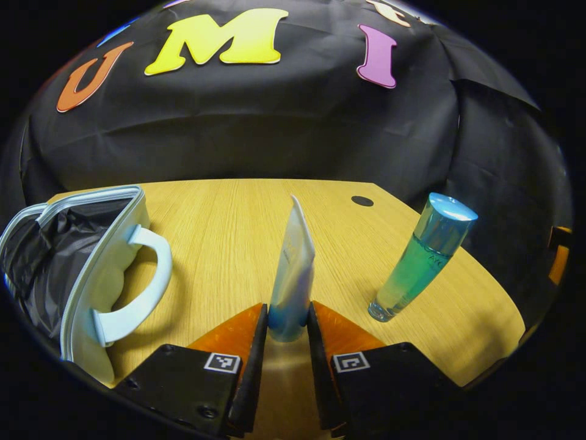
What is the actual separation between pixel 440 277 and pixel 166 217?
43.9cm

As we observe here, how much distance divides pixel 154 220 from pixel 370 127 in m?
0.582

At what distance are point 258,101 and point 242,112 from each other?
4.8 cm

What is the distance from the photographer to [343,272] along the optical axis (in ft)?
0.701

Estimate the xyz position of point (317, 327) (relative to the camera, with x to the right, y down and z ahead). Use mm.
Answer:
(15, 71, 98)

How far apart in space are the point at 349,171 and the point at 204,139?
413 mm

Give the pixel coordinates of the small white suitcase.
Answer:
(103,269)

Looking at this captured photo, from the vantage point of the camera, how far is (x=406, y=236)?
0.981 ft

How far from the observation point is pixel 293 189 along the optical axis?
437 mm

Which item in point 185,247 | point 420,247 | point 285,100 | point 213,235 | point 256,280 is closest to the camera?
point 420,247

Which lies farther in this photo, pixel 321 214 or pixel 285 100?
pixel 285 100

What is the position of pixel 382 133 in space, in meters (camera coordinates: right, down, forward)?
(0.270, -0.296, 0.493)

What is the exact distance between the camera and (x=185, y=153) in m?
0.403

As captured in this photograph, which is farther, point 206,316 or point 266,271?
point 266,271

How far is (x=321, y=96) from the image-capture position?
1.292ft

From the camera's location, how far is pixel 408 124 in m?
0.486

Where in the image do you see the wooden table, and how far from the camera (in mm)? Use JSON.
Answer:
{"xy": [219, 244], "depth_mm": 238}

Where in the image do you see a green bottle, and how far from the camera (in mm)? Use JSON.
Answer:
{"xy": [419, 263], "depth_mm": 106}

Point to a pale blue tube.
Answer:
[293, 263]

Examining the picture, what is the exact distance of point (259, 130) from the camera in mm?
418

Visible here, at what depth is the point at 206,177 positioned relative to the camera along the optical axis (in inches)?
18.08
